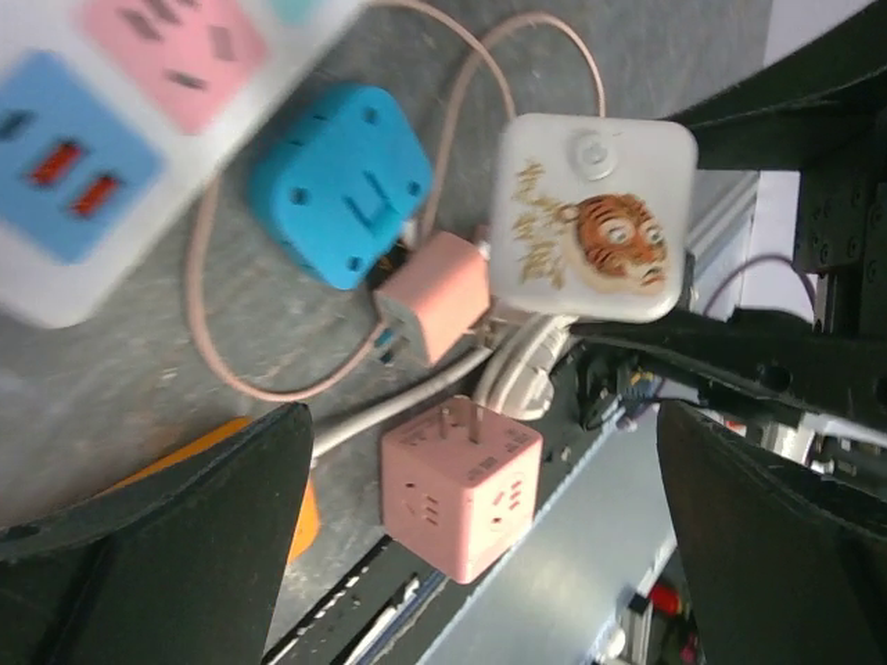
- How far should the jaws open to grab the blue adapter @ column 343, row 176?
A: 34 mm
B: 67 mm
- B
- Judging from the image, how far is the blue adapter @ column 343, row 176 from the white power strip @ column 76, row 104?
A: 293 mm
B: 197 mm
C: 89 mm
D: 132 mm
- C
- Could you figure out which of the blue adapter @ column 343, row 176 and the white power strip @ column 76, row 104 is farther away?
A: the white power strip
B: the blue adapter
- B
